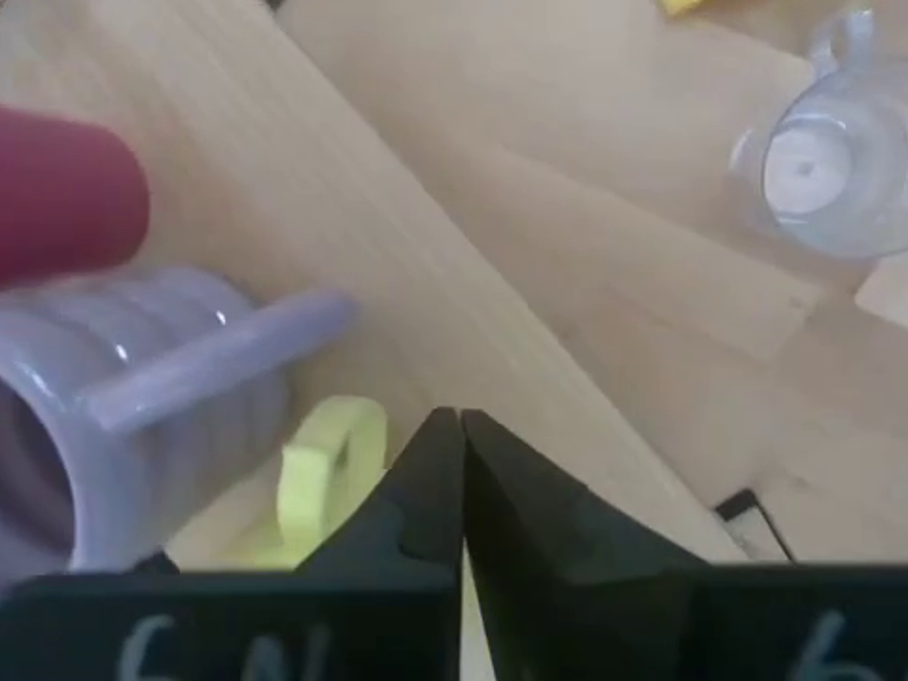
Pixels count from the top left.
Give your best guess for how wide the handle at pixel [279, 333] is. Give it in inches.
0.5 in.
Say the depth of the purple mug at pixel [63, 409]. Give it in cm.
13.9 cm.
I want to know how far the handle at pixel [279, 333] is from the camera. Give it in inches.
5.8 in.
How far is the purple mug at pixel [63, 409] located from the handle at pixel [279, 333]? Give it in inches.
2.0 in.
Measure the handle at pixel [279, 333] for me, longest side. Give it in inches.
2.7 in.
